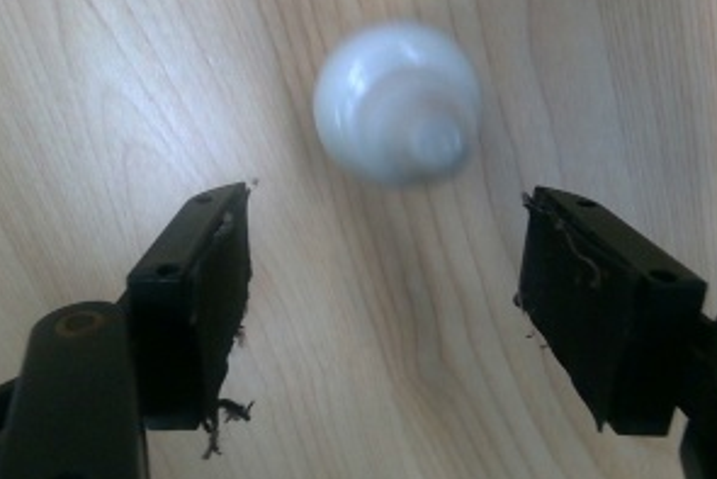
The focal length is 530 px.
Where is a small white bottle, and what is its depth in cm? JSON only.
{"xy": [397, 93], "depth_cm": 13.7}
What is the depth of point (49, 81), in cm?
14.0
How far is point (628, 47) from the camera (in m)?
0.142
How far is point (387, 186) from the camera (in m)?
0.151
